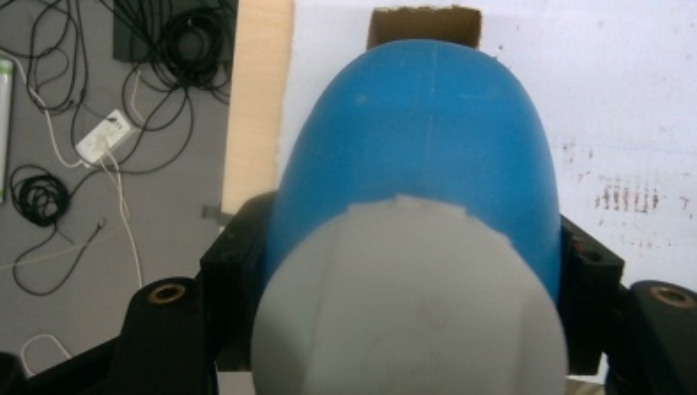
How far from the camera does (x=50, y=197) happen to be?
4.667ft

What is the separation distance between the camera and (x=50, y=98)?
1406 millimetres

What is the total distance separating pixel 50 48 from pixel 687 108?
1816mm

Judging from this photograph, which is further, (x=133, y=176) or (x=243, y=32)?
(x=133, y=176)

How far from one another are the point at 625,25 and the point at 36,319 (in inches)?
76.53

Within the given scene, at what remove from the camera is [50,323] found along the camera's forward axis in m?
1.46

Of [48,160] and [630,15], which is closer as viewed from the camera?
[630,15]

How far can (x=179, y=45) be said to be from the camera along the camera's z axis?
1.29m

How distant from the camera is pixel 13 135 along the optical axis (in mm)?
1440

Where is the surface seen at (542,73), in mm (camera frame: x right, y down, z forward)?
(244, -156, 476)

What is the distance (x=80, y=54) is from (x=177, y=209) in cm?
66.5

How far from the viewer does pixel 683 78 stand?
0.45 meters

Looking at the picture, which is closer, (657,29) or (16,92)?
(657,29)

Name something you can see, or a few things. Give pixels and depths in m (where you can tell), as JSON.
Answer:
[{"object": "wooden strip", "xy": [257, 87], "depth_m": 0.542}, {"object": "blue bottle", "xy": [421, 149]}, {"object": "white cap", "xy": [407, 309]}]

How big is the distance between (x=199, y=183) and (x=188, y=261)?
0.909ft

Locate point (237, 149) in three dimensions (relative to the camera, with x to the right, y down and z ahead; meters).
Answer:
(-0.158, -0.069, 0.553)

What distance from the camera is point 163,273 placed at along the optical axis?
1.37 m

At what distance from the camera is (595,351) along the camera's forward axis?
78 mm
